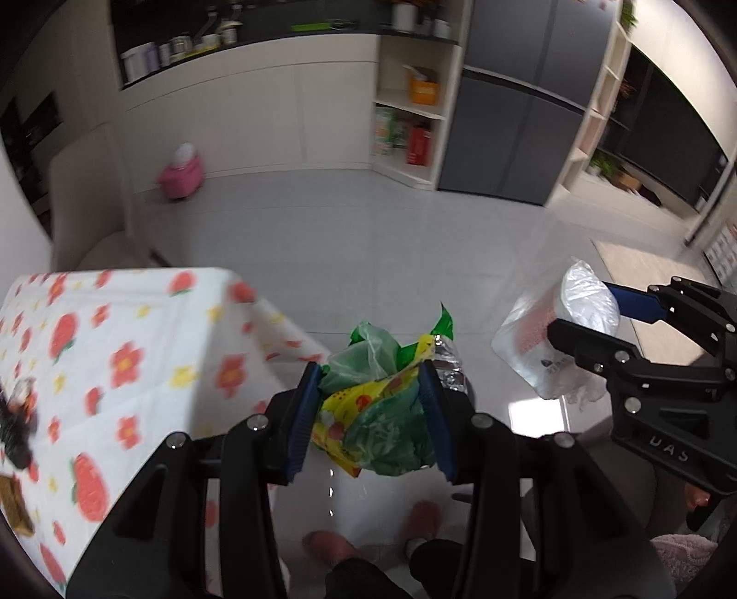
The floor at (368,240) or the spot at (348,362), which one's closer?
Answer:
The spot at (348,362)
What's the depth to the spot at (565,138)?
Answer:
Roughly 3.9 feet
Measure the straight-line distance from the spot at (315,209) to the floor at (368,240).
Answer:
Roughly 1.2 feet
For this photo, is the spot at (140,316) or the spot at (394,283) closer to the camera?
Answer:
The spot at (140,316)
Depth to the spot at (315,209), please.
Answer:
Roughly 4.8 feet
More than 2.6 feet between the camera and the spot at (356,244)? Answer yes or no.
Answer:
Yes
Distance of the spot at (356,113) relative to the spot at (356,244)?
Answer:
Roughly 2.8 feet
